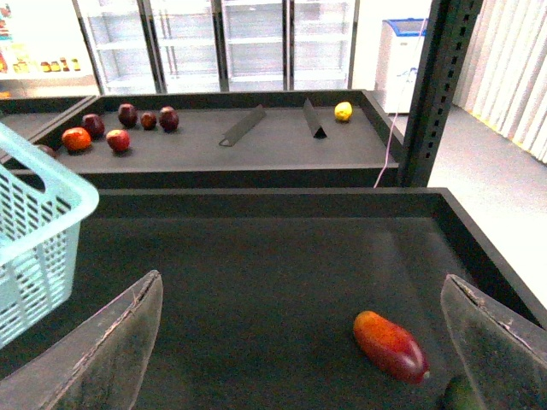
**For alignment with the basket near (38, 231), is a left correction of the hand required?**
yes

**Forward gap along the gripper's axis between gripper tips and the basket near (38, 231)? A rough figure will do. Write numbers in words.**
twenty-one centimetres

